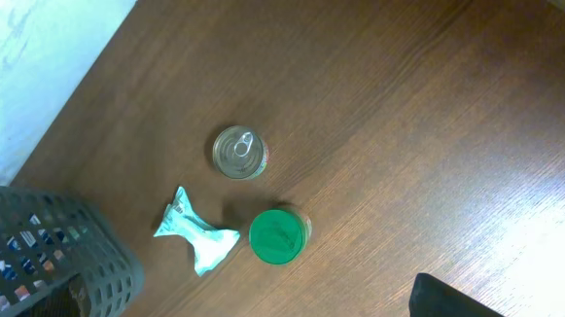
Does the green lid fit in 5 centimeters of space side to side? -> no
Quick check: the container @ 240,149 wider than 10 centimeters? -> no
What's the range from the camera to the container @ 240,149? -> approximately 44.2 centimeters
